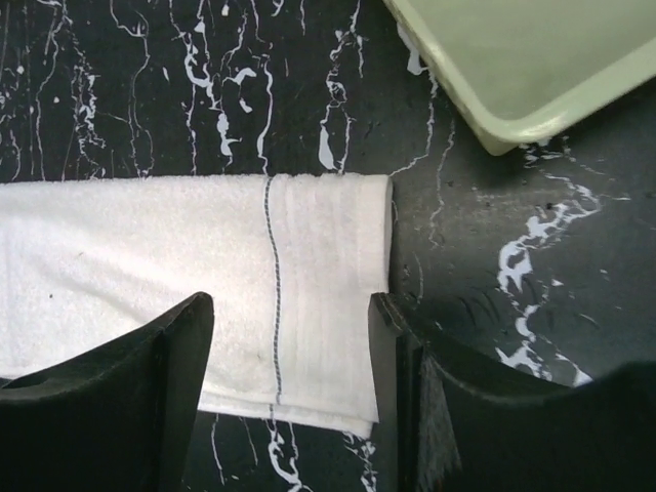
Along the camera's viewing axis, the spot at (272, 38) is 0.284m out.
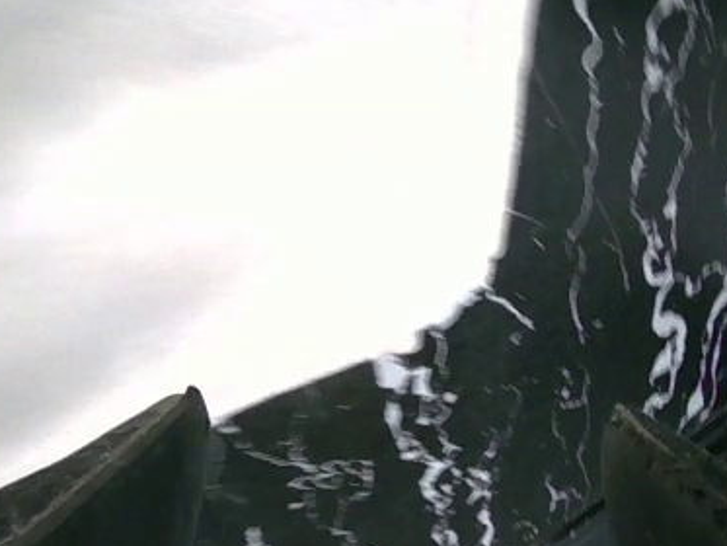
Along the camera's viewing axis, the spot at (141, 451) is 0.114m out.
